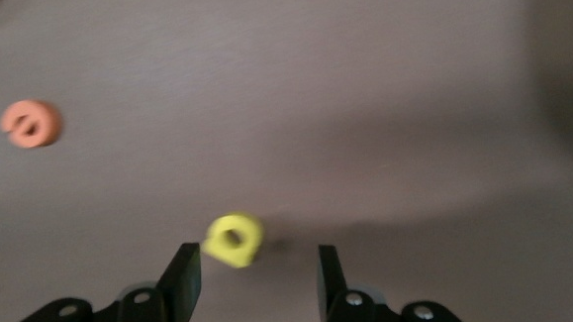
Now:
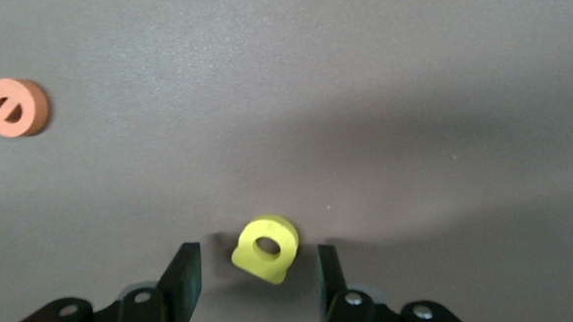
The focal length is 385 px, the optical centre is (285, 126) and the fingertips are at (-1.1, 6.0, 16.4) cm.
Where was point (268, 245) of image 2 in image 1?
[236, 236]
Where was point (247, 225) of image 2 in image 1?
[218, 220]
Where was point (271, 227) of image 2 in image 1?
[240, 221]
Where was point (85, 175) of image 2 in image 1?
[89, 178]
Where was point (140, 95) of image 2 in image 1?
[140, 107]
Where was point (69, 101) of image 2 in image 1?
[78, 116]
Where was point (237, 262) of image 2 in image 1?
[206, 250]
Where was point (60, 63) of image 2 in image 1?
[72, 83]
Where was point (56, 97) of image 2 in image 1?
[67, 114]
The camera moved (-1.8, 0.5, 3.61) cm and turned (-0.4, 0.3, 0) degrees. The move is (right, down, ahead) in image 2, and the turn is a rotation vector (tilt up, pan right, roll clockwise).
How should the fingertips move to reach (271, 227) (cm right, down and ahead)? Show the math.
Same point in image 1: (240, 221)
Lens distortion: small
Corrected for the turn = (240, 221) rotated by (0.4, -0.3, 0) degrees = (238, 218)
Parallax in x = 238 - 271 = -33 px
Pixels from centre = 238 - 285 = -47 px
Depth = (focal length · move right - pixels from centre · move ahead) / parallax = (385 · (-1.8) - (-47) · 3.61) / (-33) = (-693 - (-169.67)) / (-33) = -523.33 / (-33) = 15.9 cm
Right of the camera = (x - centre x) · depth / focal length = (271 - 285) · 15.9 / 385 = -0.6 cm
Down from the camera = (y - centre y) · depth / focal length = (227 - 126) · 15.9 / 385 = 4.2 cm
Offset = (right, down, depth) - fingertips = (-0.6, 4.2, 15.9) - (-1.1, 6.0, 16.4) = (0.5, -1.8, -0.5) cm
Is that point where the fingertips would close? no
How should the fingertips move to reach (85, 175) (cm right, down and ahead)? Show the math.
Same point in image 1: (89, 178)
Lens distortion: small
Corrected for the turn = (89, 178) rotated by (0.4, -0.3, 0) degrees = (87, 175)
Parallax in x = 87 - 85 = 2 px, too small to triangulate
Depth by eye ≈ 17.2 cm
Right of the camera = (x - centre x) · depth / focal length = (85 - 285) · 17.2 / 385 = -8.9 cm
Down from the camera = (y - centre y) · depth / focal length = (175 - 126) · 17.2 / 385 = 2.2 cm
Offset = (right, down, depth) - fingertips = (-8.9, 2.2, 17.2) - (-1.1, 6.0, 16.4) = (-7.8, -3.8, 0.8) cm
Is that point where the fingertips would close? no
